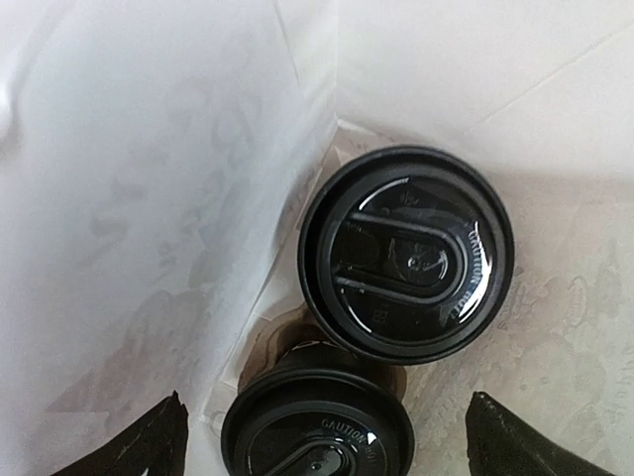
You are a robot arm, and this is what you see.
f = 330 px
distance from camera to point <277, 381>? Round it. 13 centimetres or so.
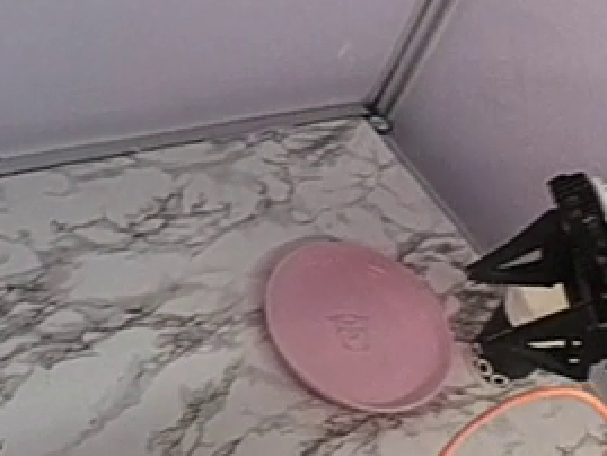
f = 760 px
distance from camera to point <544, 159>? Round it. 90 centimetres or so.
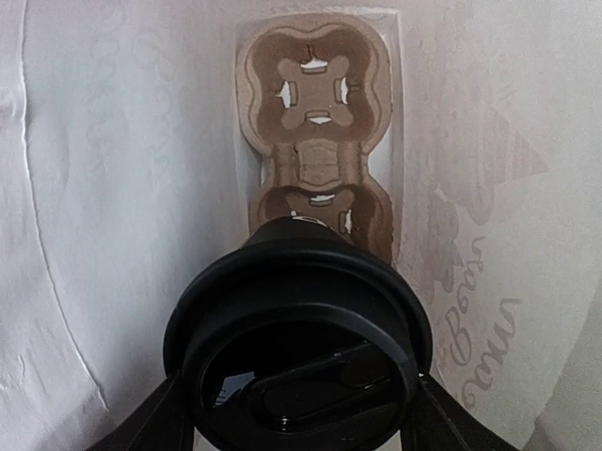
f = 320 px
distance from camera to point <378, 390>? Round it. 8 centimetres or so.
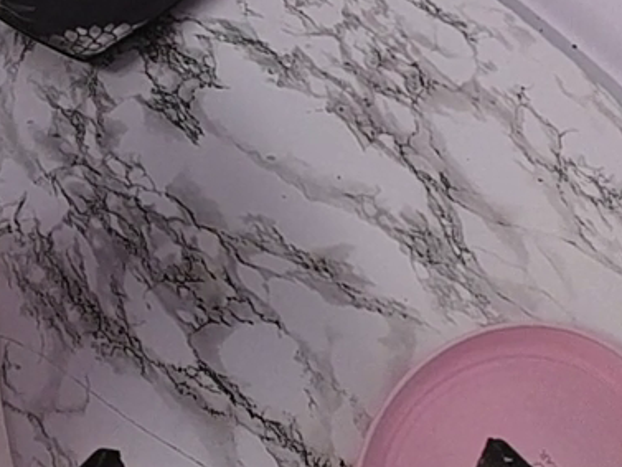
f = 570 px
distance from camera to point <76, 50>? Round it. 43 centimetres or so.
